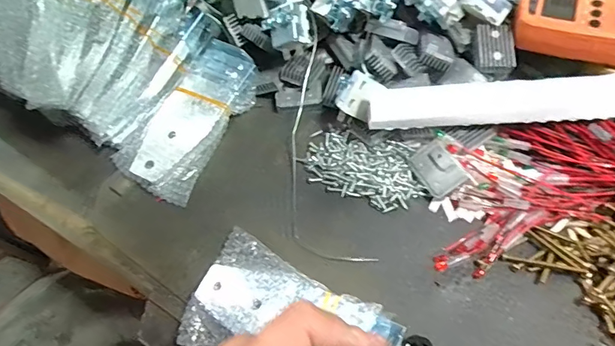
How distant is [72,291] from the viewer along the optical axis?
1.079m

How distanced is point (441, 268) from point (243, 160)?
0.197m

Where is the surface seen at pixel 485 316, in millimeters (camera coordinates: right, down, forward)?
(131, 106, 321)

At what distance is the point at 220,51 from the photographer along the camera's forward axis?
0.455 metres

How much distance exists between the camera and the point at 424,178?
371mm

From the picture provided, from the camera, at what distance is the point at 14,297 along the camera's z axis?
1123 millimetres

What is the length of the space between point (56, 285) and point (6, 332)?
177 millimetres

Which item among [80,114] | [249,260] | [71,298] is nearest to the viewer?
[249,260]

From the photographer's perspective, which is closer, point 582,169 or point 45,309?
point 582,169

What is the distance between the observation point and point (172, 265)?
35.6 cm

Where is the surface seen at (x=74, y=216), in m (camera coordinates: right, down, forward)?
(-0.202, 0.038, 0.378)

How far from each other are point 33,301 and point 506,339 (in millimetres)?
1188

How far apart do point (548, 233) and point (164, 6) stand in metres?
0.384

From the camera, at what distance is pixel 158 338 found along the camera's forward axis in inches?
13.77

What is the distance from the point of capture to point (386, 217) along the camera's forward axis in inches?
14.52

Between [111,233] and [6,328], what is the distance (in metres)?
1.022

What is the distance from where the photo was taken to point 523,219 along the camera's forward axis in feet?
1.129

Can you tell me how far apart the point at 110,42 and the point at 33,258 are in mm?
997

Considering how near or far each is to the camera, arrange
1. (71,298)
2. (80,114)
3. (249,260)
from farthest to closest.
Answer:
(71,298), (80,114), (249,260)

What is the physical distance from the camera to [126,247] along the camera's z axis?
14.56 inches

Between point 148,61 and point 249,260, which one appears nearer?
point 249,260

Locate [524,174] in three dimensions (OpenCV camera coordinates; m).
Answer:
(0.180, 0.001, 0.364)

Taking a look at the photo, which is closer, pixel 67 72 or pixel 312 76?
pixel 67 72
